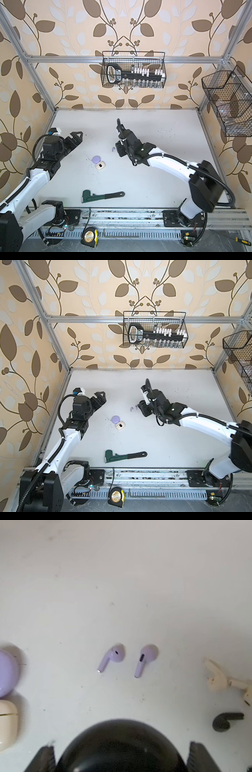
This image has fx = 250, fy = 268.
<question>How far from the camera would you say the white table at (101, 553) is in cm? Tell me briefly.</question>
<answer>Its depth is about 32.0 cm.</answer>
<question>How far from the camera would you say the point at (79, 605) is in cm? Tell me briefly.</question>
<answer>Its depth is about 30.0 cm.</answer>
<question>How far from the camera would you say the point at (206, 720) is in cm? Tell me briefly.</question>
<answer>Its depth is about 25.8 cm.</answer>
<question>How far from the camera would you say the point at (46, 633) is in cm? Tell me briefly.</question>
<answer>Its depth is about 29.2 cm.</answer>
